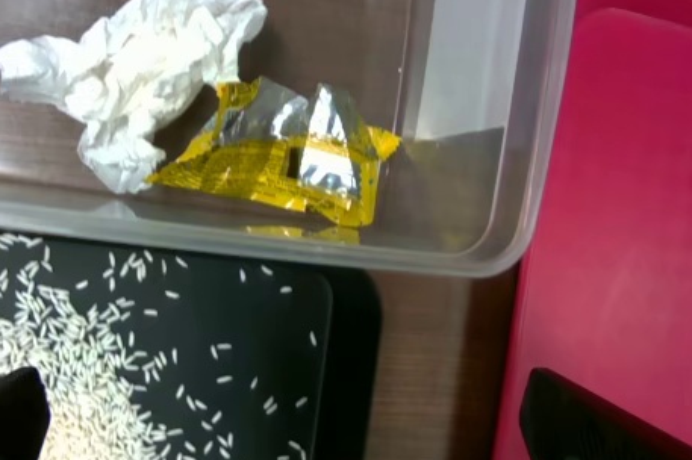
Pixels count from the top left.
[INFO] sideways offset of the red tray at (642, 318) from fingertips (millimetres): right: 203
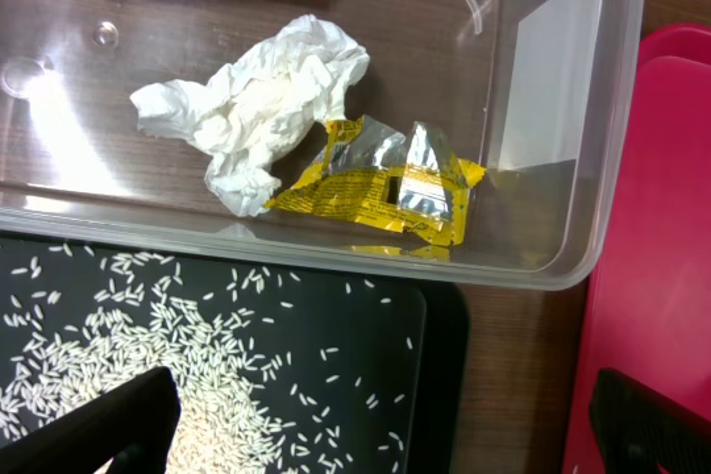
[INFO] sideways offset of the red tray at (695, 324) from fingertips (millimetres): right: 203
